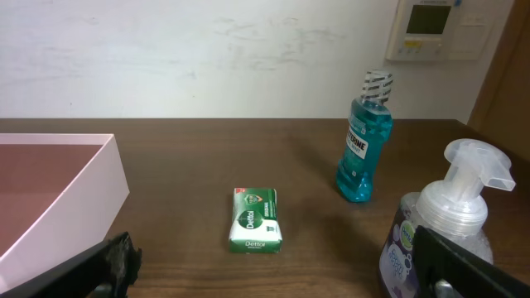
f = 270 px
> Which is safer from a crop that removes the top part of the photo, the pump bottle @ (445,208) or the teal mouthwash bottle @ (370,118)?
The pump bottle.
> Dragging the mouse pointer from the teal mouthwash bottle @ (370,118) to the green soap packet @ (254,237) in this image, which way would it move, right or left?
Left.
> If the green soap packet @ (254,237) is tapped gently on its left side as the camera sees it, so it shifts a bit, are the teal mouthwash bottle @ (370,118) and the green soap packet @ (254,237) closer together or further apart afterwards?
Closer together.
